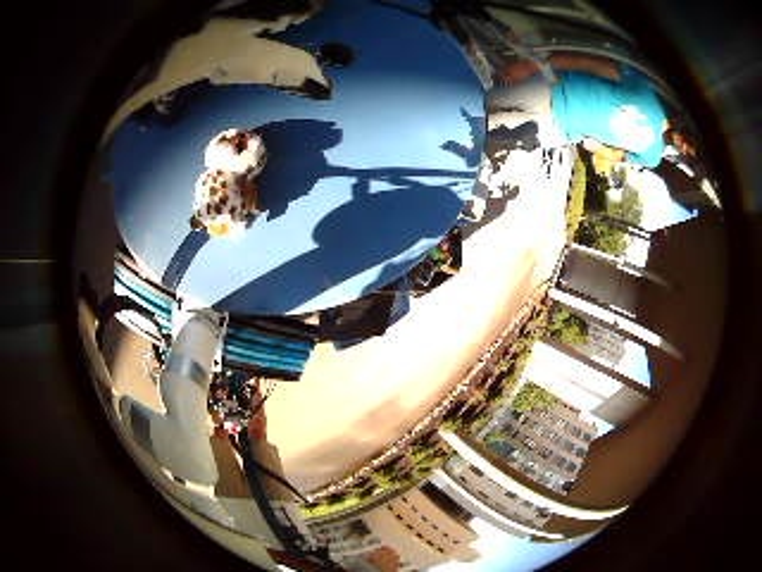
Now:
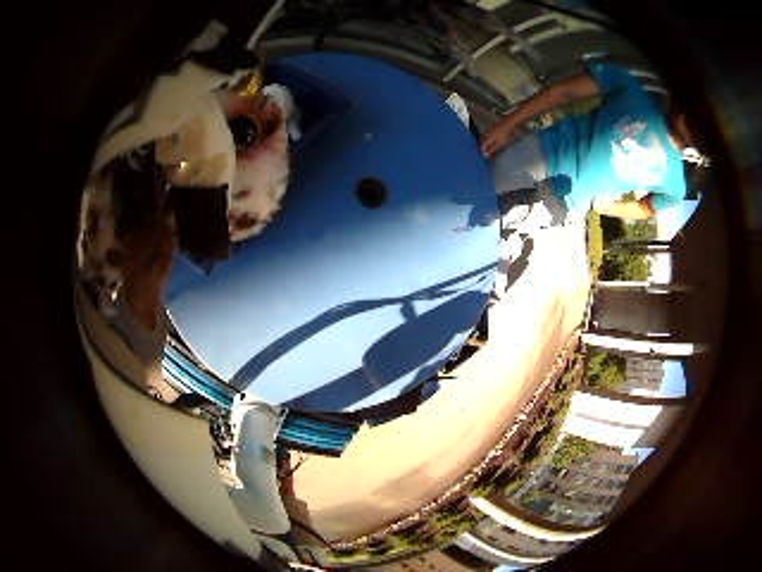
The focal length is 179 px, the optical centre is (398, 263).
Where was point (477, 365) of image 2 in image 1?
[448, 296]
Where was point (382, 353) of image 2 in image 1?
[337, 237]
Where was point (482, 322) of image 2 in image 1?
[455, 246]
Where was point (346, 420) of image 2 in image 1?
[301, 331]
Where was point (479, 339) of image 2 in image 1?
[452, 266]
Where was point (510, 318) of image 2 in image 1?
[483, 254]
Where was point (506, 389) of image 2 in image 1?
[474, 325]
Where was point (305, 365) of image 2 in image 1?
[243, 247]
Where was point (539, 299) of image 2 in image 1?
[513, 242]
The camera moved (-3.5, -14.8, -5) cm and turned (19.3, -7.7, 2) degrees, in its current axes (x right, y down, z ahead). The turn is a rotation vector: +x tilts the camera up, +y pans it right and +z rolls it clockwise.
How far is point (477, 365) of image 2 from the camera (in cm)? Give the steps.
Same point in image 1: (448, 296)
Lens distortion: too large to triangulate
Estimated depth ≈ 175.5 cm
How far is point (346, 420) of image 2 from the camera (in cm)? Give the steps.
Same point in image 1: (301, 331)
Lens distortion: too large to triangulate
Estimated depth ≈ 39.2 cm
